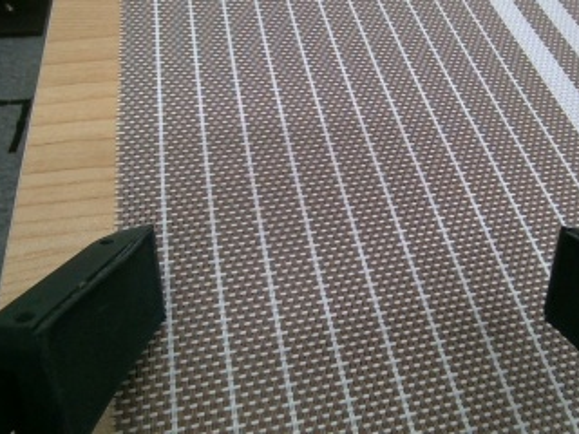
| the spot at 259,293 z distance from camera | 101 millimetres. |
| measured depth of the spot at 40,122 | 126 millimetres. |
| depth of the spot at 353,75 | 139 millimetres. |
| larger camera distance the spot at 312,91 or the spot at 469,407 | The spot at 312,91. |
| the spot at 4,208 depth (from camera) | 858 millimetres. |
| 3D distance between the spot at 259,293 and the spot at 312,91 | 73 millimetres. |
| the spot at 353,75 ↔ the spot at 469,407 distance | 110 millimetres. |
